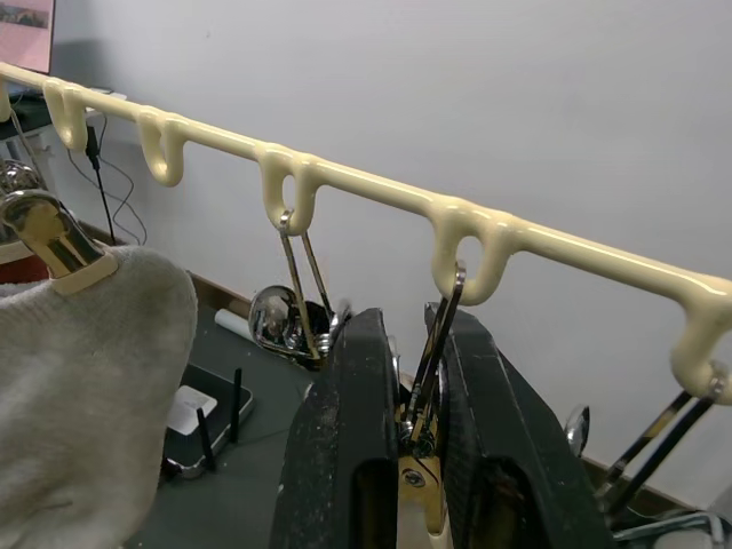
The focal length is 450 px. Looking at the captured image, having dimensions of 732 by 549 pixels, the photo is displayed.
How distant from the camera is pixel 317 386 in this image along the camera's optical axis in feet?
0.233

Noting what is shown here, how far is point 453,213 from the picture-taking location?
0.281 ft

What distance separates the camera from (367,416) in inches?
2.55

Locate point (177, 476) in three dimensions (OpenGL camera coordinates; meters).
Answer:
(-0.378, -0.405, -0.873)

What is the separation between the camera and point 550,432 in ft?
0.211

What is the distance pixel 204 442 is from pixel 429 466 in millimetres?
912

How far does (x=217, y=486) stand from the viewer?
870 mm

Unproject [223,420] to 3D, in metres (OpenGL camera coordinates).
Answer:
(-0.307, -0.315, -0.940)

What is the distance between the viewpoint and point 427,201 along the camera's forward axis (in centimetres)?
8.9

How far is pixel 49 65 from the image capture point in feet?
3.012

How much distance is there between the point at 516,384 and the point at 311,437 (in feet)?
0.109

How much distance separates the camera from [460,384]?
7.1cm

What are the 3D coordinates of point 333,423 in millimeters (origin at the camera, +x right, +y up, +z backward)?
(-5, -22, -64)

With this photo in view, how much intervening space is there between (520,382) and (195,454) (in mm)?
956

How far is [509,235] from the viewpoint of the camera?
81 mm

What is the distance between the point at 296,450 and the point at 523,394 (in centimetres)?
3.6

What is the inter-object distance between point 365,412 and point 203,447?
3.095 ft
